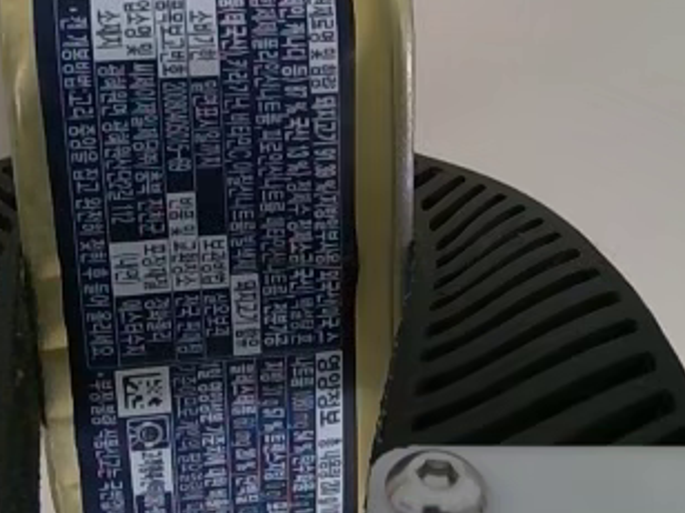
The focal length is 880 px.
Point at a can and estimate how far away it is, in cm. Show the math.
Location: (210, 81)
Endpoints: (25, 256), (410, 220)
Span in pixels = √((410 - 25)² + (256 - 220)²) = 387 px
Actual span ≈ 4.5 cm
Distance from the camera = focal length × actual span / span in pixels = 880 × 4.5 / 387 = 10.2 cm
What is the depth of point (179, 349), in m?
0.10
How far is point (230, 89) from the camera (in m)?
0.10
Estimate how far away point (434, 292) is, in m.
0.09
